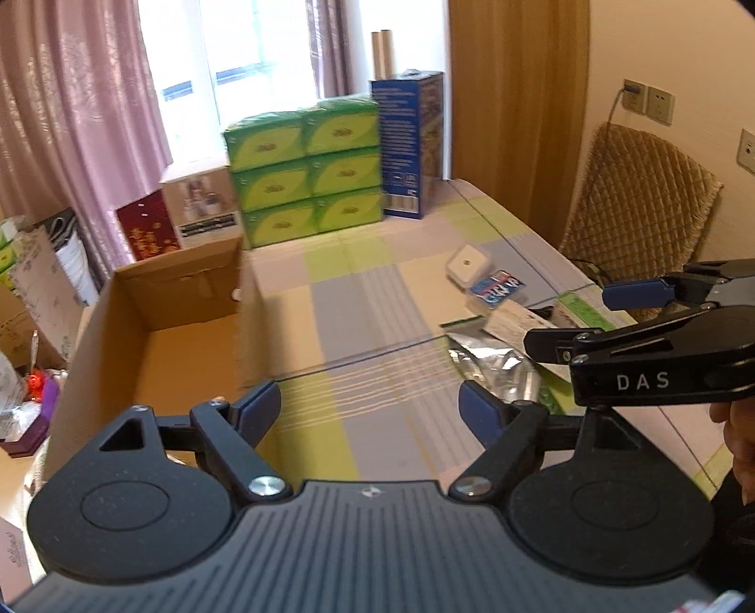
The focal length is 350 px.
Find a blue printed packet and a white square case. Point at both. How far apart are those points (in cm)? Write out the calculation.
Blue printed packet: pixel (498, 288), depth ~ 46.9 cm
White square case: pixel (467, 267), depth ~ 50.5 cm
Offset across the image ~ 4.8 cm
Depth offset = 50.5 - 46.9 = 3.6 cm
Total distance = sqrt(offset across the image**2 + depth offset**2) = sqrt(4.8**2 + 3.6**2) = 6.0 cm
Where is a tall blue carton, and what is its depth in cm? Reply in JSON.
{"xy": [408, 146], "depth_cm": 59.6}
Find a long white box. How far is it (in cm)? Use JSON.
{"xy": [515, 316], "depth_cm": 38.5}
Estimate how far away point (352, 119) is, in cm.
53.6
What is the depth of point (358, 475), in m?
0.319
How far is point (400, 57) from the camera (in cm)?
83.6
